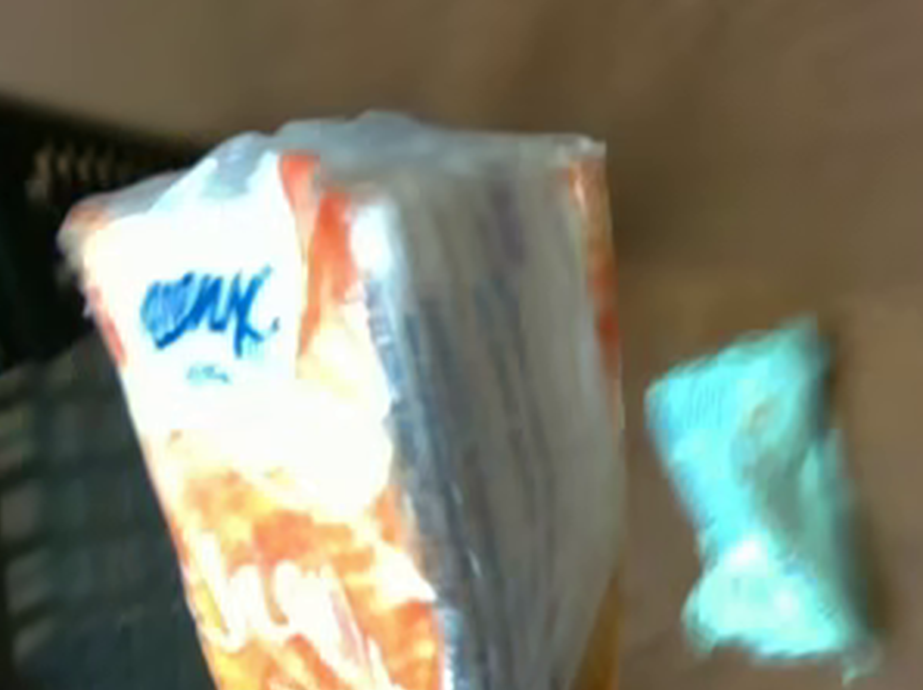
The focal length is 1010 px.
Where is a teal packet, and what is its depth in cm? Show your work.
Pixel: (738, 408)
Edge pixels: (731, 346), (781, 659)
Apparent size = sqrt((781 - 731)^2 + (659 - 346)^2) = 317 px
Actual size: about 11.3 cm
Distance = focal length * actual size / apparent size = 1010 * 11.3 / 317 = 36.0 cm
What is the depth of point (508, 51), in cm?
49.7
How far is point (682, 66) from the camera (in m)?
0.399
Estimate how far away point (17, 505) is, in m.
0.457
